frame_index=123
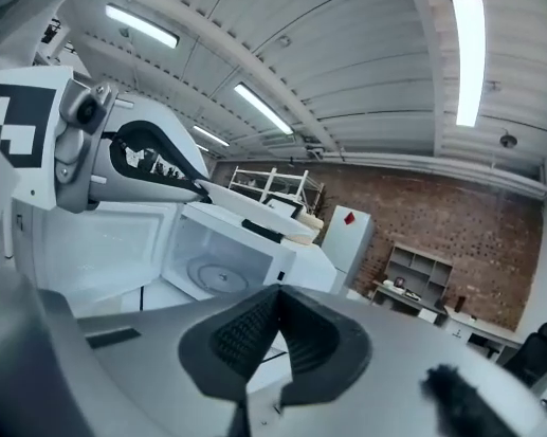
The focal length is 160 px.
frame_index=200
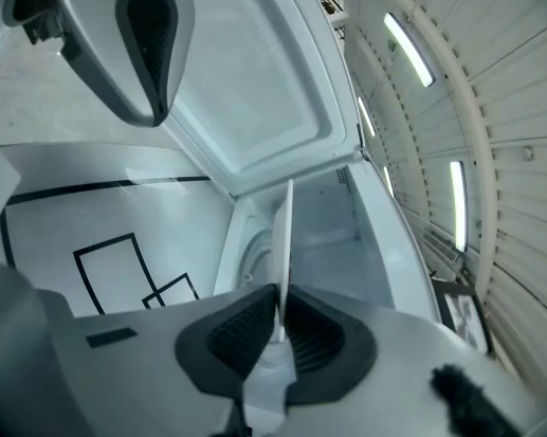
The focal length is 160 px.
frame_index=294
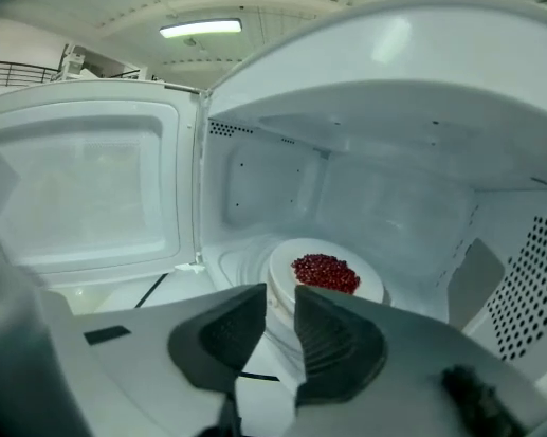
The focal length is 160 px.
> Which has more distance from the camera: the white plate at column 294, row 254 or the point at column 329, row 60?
The white plate at column 294, row 254.
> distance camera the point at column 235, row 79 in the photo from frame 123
Approx. 207 cm.
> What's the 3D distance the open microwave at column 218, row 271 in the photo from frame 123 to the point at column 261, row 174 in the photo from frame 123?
Approx. 344 cm.
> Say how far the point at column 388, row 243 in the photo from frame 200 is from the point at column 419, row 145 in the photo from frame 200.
Approx. 362 cm.
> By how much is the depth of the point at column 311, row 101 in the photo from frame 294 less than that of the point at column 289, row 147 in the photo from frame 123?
344 cm.
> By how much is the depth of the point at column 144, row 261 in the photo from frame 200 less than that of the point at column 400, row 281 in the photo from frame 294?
6 cm.
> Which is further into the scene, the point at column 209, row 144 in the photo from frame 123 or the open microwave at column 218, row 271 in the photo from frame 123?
The point at column 209, row 144 in the photo from frame 123.
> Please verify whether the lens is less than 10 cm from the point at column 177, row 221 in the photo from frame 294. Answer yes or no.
No.
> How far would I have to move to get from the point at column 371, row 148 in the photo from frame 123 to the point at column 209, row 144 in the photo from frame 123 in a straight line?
Approx. 446 cm.
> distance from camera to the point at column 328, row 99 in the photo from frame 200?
Approx. 15 cm.
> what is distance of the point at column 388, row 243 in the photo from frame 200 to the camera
Approx. 13 cm.
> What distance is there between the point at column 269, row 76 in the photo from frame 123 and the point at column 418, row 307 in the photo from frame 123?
Approx. 368 cm.
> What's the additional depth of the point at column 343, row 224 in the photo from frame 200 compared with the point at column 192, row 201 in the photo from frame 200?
Approx. 12 cm.
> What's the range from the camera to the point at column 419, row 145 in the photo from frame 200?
Approx. 217 cm.
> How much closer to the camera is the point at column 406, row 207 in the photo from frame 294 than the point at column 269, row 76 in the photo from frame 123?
151 cm.
